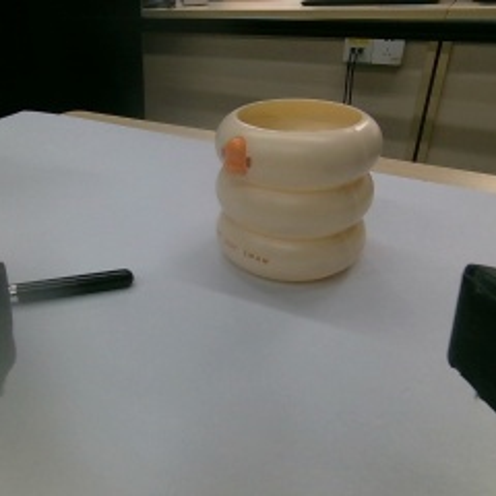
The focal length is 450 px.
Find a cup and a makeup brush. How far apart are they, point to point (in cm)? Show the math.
Cup: at (298, 145), depth ≈ 24.5 cm
Makeup brush: at (112, 280), depth ≈ 29.2 cm
Gap in the image plane ≈ 13.4 cm
Depth gap = 29.2 − 24.5 = 4.7 cm
Straight-line distance = √(gap in the image plane² + depth gap²) = √(13.4² + 4.7²) = 14.2 cm
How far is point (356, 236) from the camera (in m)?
0.29
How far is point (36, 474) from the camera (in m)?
0.19
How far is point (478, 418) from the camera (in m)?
0.20
